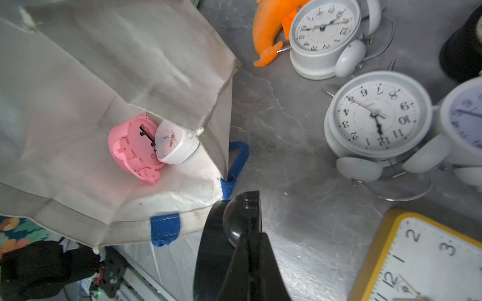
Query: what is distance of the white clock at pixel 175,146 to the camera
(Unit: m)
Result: Roughly 0.323 metres
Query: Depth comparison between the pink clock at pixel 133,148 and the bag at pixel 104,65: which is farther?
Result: The pink clock
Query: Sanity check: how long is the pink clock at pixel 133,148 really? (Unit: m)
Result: Roughly 0.106 metres
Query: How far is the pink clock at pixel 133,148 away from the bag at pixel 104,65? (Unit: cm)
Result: Roughly 19.3 centimetres
